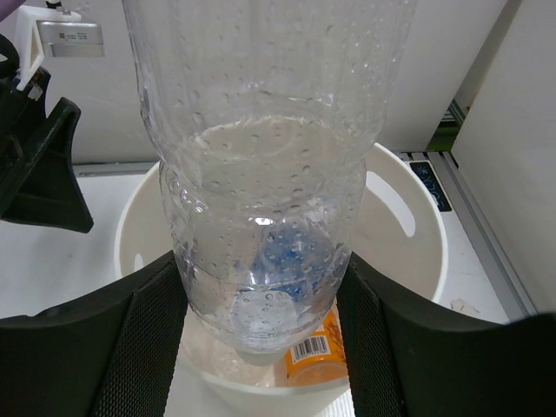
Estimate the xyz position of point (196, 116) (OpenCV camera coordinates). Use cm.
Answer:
(-2.0, -2.4, 8.5)

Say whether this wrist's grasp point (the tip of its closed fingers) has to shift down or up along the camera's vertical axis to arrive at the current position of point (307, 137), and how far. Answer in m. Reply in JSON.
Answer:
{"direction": "up", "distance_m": 0.036}

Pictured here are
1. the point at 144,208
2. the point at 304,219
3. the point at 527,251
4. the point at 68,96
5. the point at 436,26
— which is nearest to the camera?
the point at 304,219

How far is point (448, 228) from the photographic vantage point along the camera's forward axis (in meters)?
0.502

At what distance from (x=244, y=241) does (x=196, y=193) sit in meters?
0.019

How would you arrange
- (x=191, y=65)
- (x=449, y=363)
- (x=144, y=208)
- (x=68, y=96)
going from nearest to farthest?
(x=449, y=363) → (x=191, y=65) → (x=144, y=208) → (x=68, y=96)

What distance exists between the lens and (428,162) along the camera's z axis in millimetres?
597

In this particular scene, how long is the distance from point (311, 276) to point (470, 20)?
52.7 centimetres

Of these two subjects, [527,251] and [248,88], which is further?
[527,251]

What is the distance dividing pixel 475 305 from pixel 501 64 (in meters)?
0.333

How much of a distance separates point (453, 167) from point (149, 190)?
545 mm

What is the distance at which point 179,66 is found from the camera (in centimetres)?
7.8

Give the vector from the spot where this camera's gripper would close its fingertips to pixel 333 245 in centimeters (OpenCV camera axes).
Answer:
(2.4, -0.6, -3.9)

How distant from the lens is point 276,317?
116mm

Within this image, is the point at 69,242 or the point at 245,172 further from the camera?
the point at 69,242

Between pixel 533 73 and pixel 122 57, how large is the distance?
21.53 inches

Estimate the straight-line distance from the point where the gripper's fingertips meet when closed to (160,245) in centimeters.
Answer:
12.0

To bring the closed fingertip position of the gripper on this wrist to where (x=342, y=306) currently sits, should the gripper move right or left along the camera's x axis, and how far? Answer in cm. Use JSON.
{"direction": "right", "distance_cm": 3.0}

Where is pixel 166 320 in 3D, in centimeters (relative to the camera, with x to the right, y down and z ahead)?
(-3.7, 3.6, 11.3)

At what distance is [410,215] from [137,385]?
197 millimetres

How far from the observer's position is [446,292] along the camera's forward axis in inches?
17.27

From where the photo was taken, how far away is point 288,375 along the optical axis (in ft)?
1.051

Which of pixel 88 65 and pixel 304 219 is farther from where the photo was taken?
pixel 88 65

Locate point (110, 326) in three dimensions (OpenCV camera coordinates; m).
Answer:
(-0.038, 0.025, 0.076)

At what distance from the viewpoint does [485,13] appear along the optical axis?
0.460m

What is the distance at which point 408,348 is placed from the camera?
0.064m

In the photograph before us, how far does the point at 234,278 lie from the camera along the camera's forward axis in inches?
4.21
